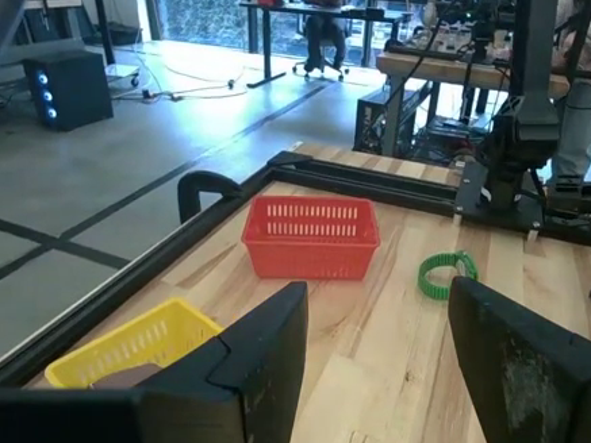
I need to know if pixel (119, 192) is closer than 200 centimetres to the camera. No.
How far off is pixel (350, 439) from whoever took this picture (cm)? ~34.0 centimetres.
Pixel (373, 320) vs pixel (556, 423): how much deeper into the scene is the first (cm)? ~39.6 centimetres.
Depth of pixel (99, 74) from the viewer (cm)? ~354.7 centimetres.
